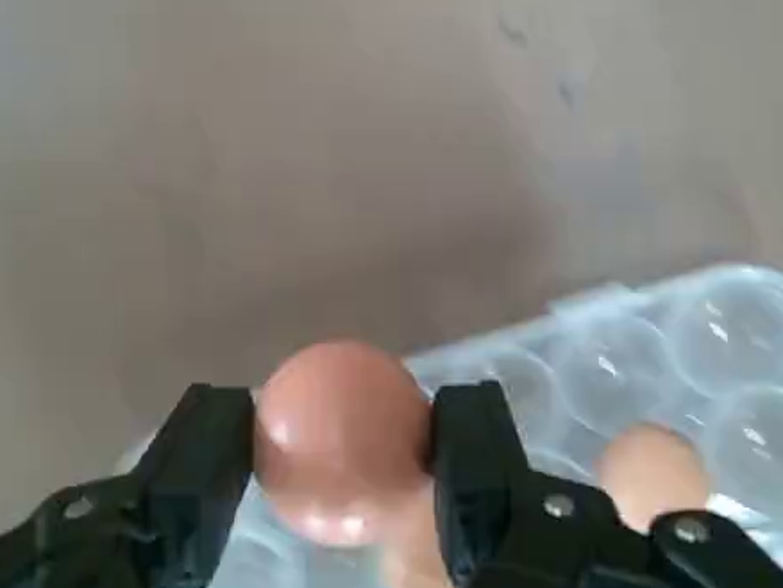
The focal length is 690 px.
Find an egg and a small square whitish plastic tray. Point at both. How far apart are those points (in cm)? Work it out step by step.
Egg: pixel (342, 410), depth: about 12.7 cm
Small square whitish plastic tray: pixel (724, 354), depth: about 28.2 cm
Difference across the image: about 14.8 cm
Depth difference = 28.2 - 12.7 = 15.5 cm
Total distance = sqrt(difference across the image^2 + depth difference^2) = sqrt(14.8^2 + 15.5^2) = 21.4 cm
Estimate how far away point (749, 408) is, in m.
0.279
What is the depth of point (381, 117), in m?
0.312
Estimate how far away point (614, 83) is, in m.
0.294
